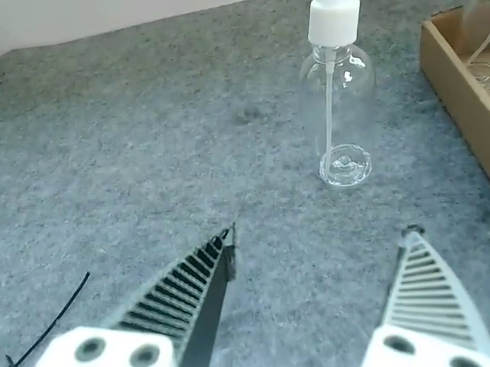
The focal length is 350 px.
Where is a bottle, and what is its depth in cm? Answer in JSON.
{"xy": [338, 78], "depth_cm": 17.6}
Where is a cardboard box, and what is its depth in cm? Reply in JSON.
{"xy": [463, 95], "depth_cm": 22.3}
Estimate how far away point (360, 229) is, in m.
0.220
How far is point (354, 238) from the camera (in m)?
0.218
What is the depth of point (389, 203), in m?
0.225
